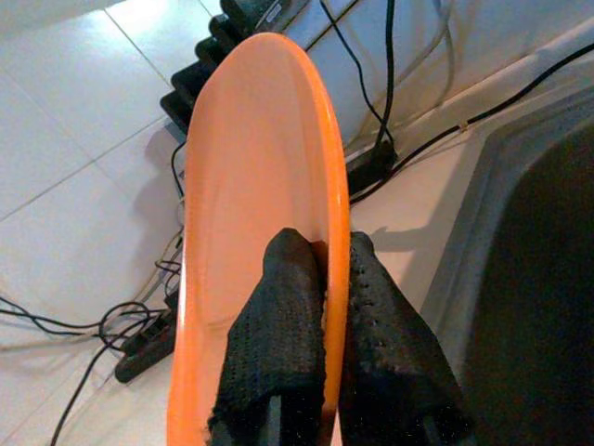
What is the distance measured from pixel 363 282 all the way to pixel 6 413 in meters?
0.759

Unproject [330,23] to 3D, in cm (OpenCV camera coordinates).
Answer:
(4.1, -23.7, 44.4)

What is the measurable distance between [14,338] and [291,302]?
746 millimetres

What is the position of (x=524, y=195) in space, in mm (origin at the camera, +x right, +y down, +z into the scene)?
(184, -20, 297)

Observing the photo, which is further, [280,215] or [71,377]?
[71,377]

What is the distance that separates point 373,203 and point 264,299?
41.8 centimetres

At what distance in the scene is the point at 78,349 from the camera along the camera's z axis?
0.657 meters

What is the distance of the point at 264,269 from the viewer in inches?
2.92

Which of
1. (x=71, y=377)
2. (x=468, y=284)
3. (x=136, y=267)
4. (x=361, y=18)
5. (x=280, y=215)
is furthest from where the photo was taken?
(x=136, y=267)

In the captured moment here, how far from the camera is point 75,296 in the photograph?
0.678 metres

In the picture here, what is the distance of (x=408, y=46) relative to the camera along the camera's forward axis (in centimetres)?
42.0

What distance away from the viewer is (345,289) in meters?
0.069

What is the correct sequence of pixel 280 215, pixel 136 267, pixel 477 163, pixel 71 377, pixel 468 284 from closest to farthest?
pixel 280 215 < pixel 468 284 < pixel 477 163 < pixel 71 377 < pixel 136 267

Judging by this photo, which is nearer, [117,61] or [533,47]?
[533,47]

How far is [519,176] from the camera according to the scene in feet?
1.005

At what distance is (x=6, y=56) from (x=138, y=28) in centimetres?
28.5

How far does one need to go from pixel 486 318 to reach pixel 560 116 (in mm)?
211

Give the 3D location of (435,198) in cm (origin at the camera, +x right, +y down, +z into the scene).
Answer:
(13.8, -2.2, 36.9)

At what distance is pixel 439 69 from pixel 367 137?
0.132 m

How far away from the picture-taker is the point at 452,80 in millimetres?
430

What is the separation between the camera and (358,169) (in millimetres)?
524

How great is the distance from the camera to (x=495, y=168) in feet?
1.097
